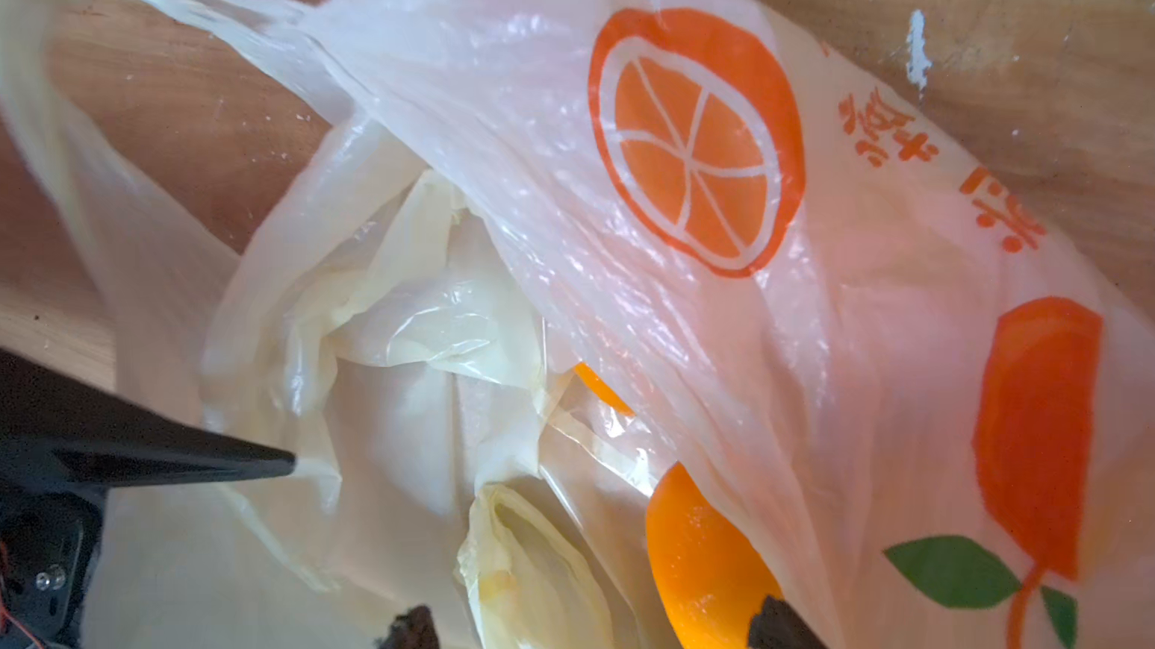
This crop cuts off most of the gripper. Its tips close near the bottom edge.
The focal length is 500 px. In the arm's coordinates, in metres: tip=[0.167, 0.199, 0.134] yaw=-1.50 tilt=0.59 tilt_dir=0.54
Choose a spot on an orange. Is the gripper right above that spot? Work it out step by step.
Orange: at (714, 578)
Where the gripper would land: (657, 523)
Gap right in the image ≈ 0.017 m
Gap up in the image ≈ -0.011 m
Image right, in the arm's axes = (cos(yaw), sin(yaw)) = (cos(-1.50), sin(-1.50)) = (0.071, -0.997)
Image up, in the arm's axes = (-sin(yaw), cos(yaw)) = (0.997, 0.071)
Move = gap right * image right + gap up * image up = 0.017 * (0.071, -0.997) + (-0.011) * (0.997, 0.071) = (-0.010, -0.018) m
Goal = tip + move = (0.167, 0.199) + (-0.010, -0.018) = (0.157, 0.181) m
Distance to move = sqrt((-0.010)^2 + (-0.018)^2) = 0.021 m
Lined up (within 0.02 m)? 0.021 >= 0.02, so no
